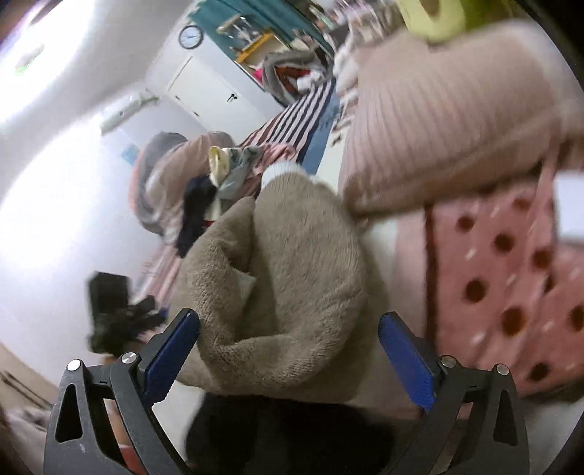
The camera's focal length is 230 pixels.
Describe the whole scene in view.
Two black gripper fingers reach in from the bottom of a tilted view of a cluttered room. A rumpled grey-brown cloth is between them, with a ribbed beige-pink cushion-like item and a pink fabric with dark reddish dots to the right. More piled fabrics, a striped cloth and a bright white wall are in the background.
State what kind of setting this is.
It is a cluttered indoor room with piles of cloth and soft furnishings.
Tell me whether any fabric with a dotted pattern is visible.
Yes, there is a pink fabric with dark reddish dots on the right.
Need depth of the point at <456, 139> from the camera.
Somewhere near 11.9cm.
